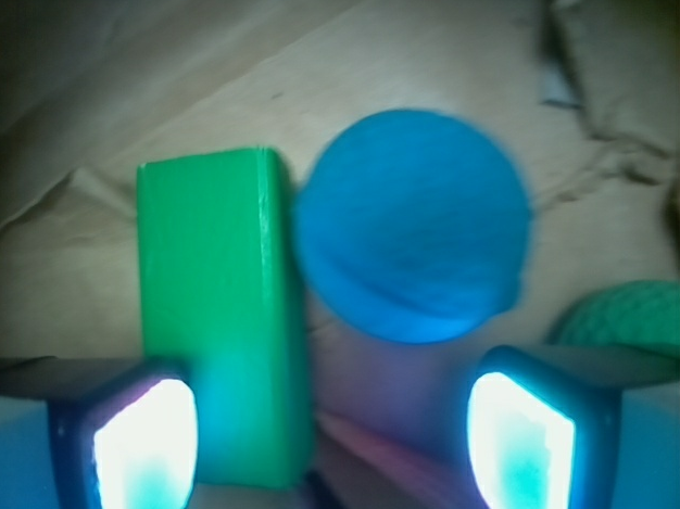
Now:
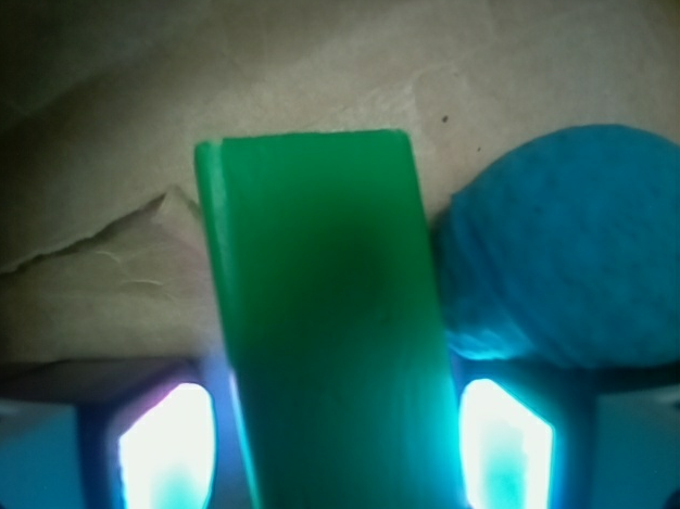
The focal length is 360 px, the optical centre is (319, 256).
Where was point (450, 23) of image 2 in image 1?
[266, 33]
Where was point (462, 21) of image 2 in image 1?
[274, 30]
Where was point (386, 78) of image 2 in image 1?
[227, 76]
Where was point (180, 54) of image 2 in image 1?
[93, 80]
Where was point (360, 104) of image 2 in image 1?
[212, 96]
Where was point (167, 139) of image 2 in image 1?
[89, 137]
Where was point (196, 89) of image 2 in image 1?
[104, 102]
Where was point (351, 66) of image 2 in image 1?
[204, 72]
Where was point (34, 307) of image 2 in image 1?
[9, 268]
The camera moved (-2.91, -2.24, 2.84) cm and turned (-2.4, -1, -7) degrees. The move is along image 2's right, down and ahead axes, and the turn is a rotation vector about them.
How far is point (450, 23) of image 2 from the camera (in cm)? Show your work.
In image 1: (266, 33)
Lens distortion: too large to triangulate
Depth by eye ≈ 6.3 cm
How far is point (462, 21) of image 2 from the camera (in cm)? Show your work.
In image 1: (274, 30)
Lens distortion: too large to triangulate
Depth by eye ≈ 6.3 cm
